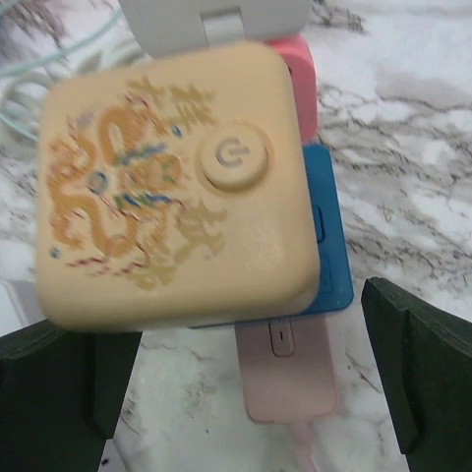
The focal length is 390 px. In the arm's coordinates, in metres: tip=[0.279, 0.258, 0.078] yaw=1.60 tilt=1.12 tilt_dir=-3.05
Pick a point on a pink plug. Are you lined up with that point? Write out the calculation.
Pink plug: at (293, 49)
Where the gripper would land, going straight down: (253, 289)
Offset right in the picture ≈ 0.019 m
Offset up in the picture ≈ 0.088 m
Picture right, in the arm's axes = (cos(yaw), sin(yaw)) = (cos(1.60), sin(1.60)) = (-0.029, 1.000)
Picture up, in the arm's axes = (-sin(yaw), cos(yaw)) = (-1.000, -0.029)
Move = offset right * picture right + offset up * picture up = 0.019 * (-0.029, 1.000) + 0.088 * (-1.000, -0.029) = (-0.089, 0.016) m
Target = tip + move = (0.279, 0.258) + (-0.089, 0.016) = (0.190, 0.274) m
Distance to move = sqrt((-0.089)^2 + 0.016^2) = 0.090 m
Lined up (within 0.02 m)? 0.090 >= 0.02, so no
